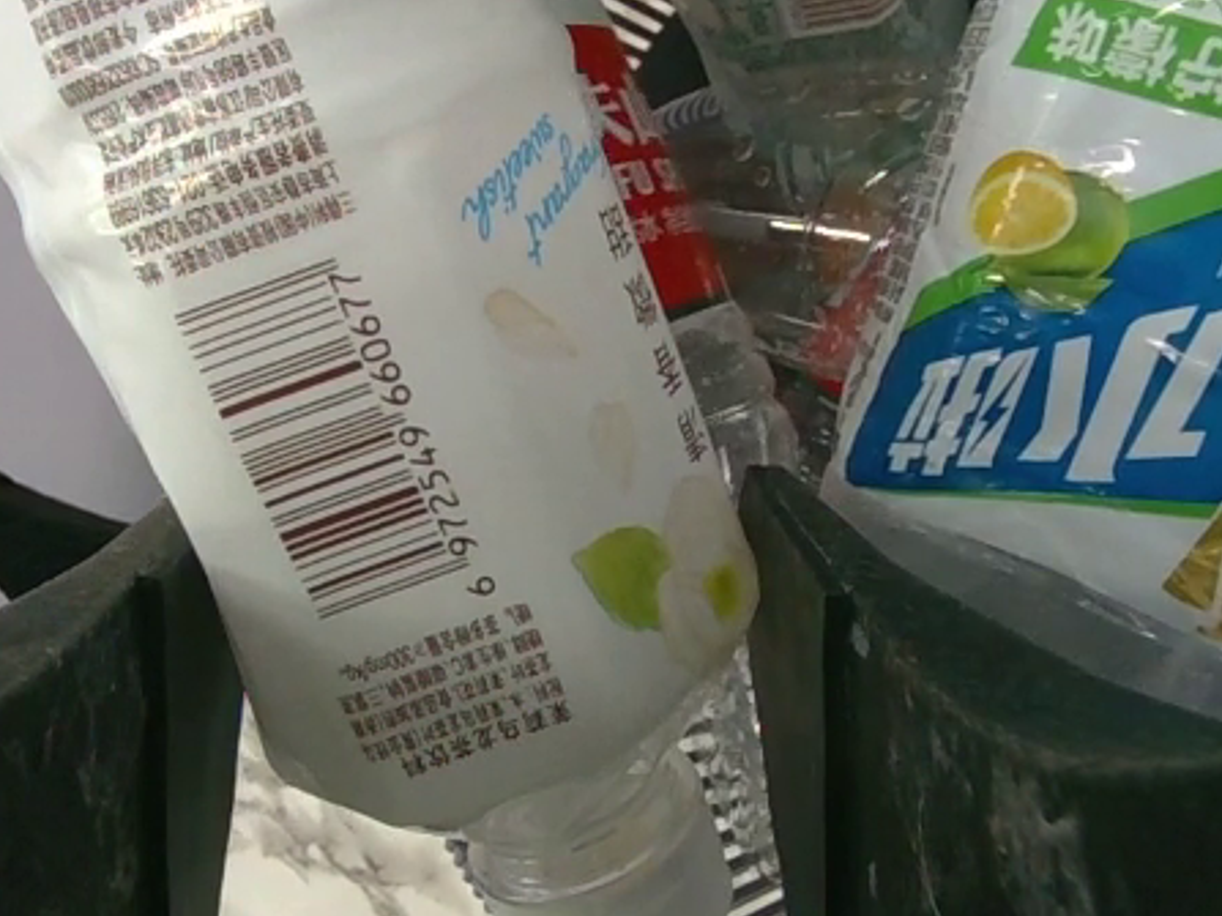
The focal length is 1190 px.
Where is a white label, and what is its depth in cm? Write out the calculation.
Position in the image: (318, 170)
Edge pixels: (51, 281), (572, 68)
Span in the image = sqrt((572 - 51)^2 + (281 - 68)^2) = 563 px
Physical span ≈ 5.2 cm
Distance from the camera = focal length * physical span / span in the image = 1190 * 5.2 / 563 = 11.0 cm
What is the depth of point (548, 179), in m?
0.111
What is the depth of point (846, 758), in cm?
8.9
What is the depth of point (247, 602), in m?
0.111
